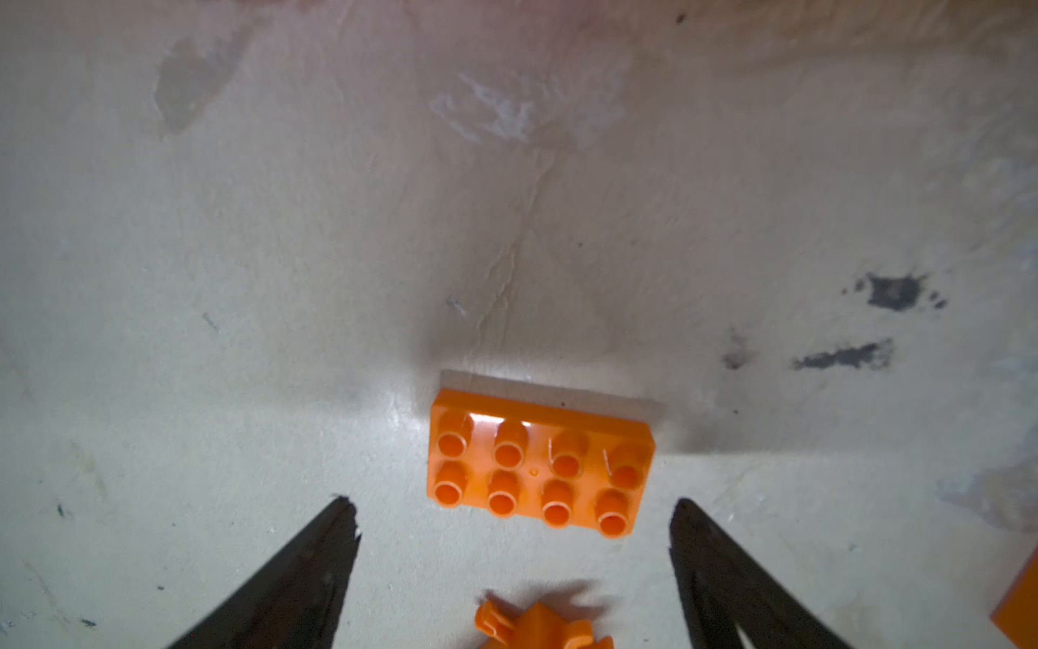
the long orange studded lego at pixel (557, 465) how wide 1.3 in
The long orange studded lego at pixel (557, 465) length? 2.4 in
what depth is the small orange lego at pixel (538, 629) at 5.0 in
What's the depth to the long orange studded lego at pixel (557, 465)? 4.0 in
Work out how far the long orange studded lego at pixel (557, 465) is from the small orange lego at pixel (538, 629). 2.7 in
